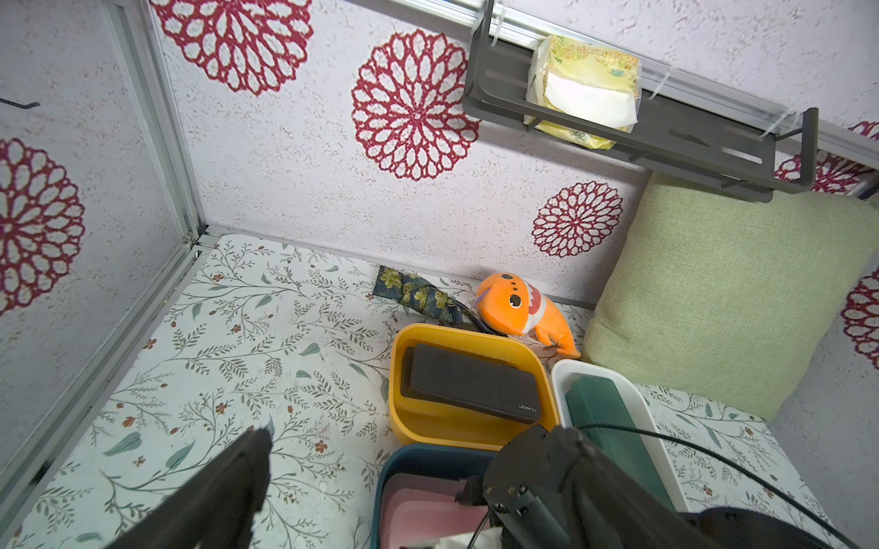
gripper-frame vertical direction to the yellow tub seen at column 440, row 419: down
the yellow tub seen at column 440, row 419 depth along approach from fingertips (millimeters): 243
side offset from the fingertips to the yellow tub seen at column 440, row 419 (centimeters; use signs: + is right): 3.1
